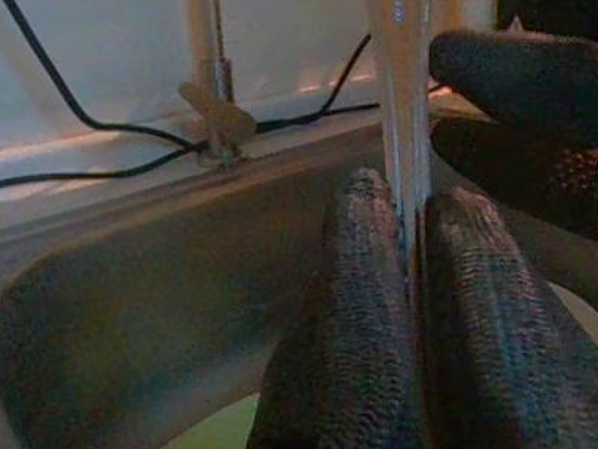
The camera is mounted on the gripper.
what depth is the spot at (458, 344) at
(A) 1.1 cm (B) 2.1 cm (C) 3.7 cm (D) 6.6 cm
(D) 6.6 cm
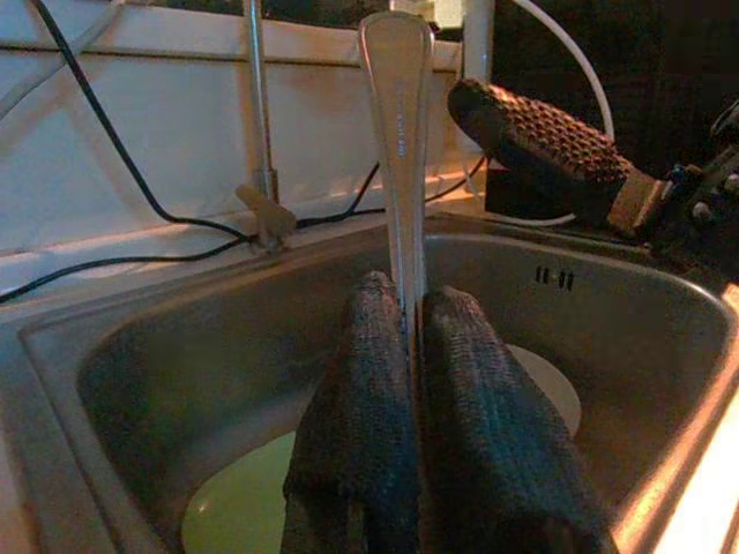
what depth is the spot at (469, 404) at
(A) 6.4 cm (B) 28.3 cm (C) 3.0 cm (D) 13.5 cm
(A) 6.4 cm
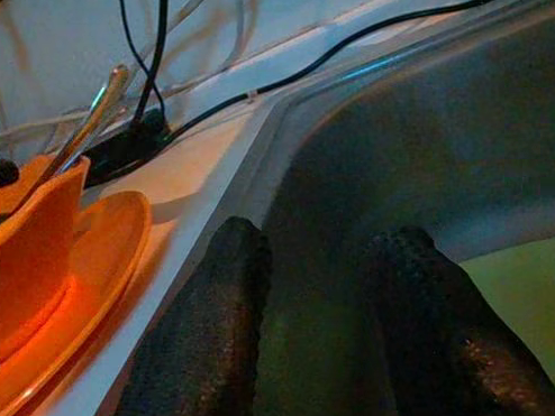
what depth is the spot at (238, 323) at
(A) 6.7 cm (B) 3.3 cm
(A) 6.7 cm
